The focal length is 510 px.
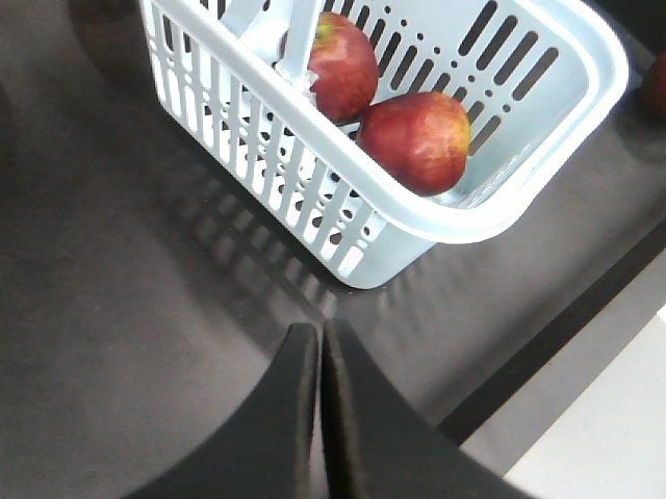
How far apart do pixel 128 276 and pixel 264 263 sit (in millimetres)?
87

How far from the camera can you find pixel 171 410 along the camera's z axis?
0.29 meters

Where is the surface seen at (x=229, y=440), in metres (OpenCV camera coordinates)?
(-0.012, 0.029, 0.071)

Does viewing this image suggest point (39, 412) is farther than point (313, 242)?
No

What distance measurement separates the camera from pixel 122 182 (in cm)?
35.6

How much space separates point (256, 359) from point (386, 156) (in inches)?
6.26

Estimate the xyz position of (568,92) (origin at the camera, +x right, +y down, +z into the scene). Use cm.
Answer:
(15.3, -8.7, 31.9)

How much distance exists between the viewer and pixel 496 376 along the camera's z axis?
1.138 ft

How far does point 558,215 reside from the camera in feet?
1.41

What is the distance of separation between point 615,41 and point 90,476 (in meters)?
0.38

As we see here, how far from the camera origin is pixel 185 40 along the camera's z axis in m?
0.31

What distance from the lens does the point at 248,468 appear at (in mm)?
63

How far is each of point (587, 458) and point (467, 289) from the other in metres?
0.13

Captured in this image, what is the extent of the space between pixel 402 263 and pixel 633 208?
0.27 metres

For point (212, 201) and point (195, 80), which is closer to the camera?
point (195, 80)

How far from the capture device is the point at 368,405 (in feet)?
0.26

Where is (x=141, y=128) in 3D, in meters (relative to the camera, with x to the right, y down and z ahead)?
(-0.133, -0.076, 0.381)

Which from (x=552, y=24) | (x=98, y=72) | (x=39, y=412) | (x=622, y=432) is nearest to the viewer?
(x=39, y=412)

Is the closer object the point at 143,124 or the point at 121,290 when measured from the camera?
the point at 121,290

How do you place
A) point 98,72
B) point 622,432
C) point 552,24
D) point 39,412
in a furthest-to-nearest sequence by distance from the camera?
point 98,72 → point 622,432 → point 552,24 → point 39,412

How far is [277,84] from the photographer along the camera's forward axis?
232mm

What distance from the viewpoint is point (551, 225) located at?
0.42 meters

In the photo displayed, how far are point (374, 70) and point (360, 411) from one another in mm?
318
